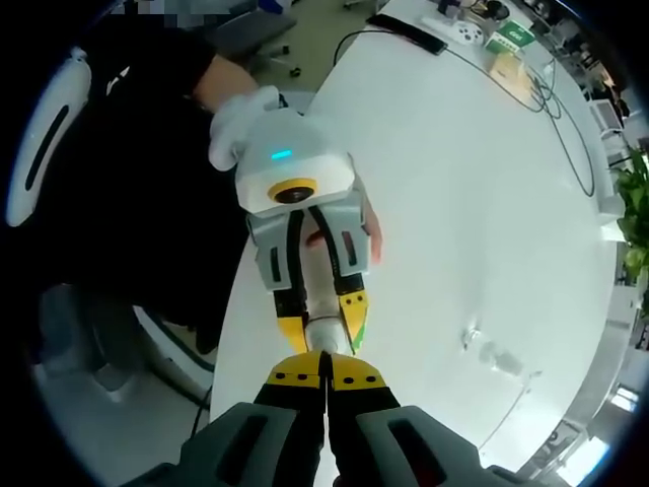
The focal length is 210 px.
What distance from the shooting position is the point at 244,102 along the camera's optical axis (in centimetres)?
10.0

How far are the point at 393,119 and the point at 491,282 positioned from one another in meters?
0.260

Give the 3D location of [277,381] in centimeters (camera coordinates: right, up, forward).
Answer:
(-2.4, -5.5, 7.6)

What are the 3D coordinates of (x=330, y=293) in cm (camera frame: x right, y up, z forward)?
(-0.4, -4.6, 22.8)

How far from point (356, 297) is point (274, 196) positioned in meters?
0.094

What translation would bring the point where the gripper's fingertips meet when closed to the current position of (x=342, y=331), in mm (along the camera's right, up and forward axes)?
(-5, -4, 23)

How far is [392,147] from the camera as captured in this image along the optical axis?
9.42 inches

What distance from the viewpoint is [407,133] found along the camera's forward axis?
0.787ft

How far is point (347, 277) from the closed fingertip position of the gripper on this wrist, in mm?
48

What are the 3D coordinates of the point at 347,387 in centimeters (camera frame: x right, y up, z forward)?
(0.5, -5.6, 7.7)

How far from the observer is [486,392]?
0.239m

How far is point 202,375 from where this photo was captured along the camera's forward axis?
0.897 feet

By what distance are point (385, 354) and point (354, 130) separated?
279 millimetres

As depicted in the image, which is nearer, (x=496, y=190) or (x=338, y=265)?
(x=338, y=265)

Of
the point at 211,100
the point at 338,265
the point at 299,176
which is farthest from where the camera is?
the point at 211,100

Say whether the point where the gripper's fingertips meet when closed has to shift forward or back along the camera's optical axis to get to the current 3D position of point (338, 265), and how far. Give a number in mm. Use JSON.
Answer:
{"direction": "forward", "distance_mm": 32}

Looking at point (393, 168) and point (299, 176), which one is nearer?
point (299, 176)

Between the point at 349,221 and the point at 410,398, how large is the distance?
0.259m

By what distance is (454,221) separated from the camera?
24.0 centimetres

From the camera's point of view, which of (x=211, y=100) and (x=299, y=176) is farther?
(x=211, y=100)

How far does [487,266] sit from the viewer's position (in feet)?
0.790

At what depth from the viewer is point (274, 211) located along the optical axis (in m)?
0.148

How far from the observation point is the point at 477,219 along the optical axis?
241 mm

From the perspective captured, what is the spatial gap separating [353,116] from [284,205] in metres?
0.180

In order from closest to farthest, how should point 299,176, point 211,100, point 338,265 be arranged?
point 299,176 < point 338,265 < point 211,100

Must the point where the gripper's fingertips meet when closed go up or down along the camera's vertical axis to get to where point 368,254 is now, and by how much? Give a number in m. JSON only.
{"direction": "up", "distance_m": 0.053}

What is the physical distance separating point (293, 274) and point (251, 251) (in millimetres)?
94
